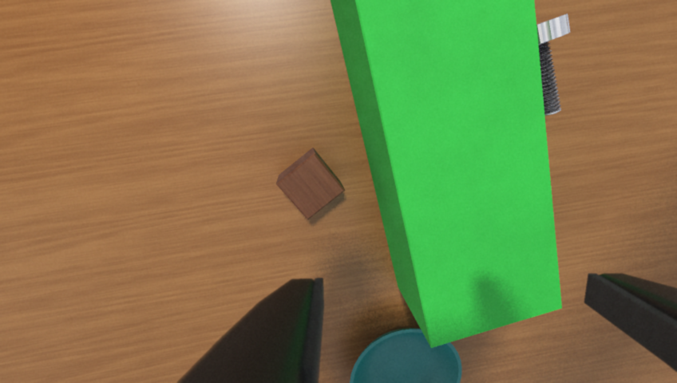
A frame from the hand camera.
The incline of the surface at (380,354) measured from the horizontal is 1°.
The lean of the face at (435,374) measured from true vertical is 49°.
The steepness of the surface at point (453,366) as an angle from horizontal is 59°.
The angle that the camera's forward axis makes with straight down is 15°.
